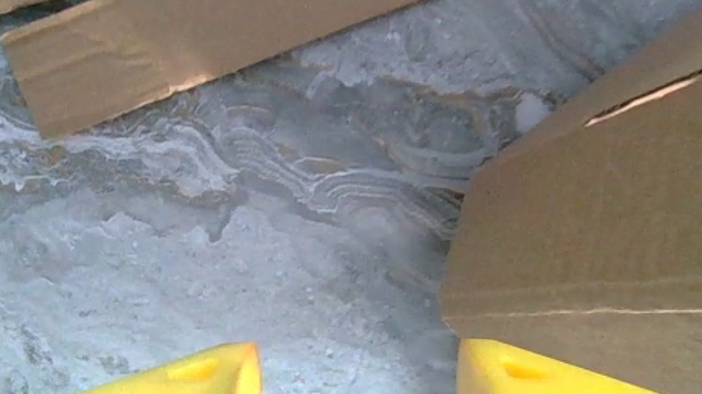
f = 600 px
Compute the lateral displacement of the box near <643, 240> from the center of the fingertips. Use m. right by 0.059
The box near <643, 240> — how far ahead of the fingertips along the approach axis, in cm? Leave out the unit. 3.5
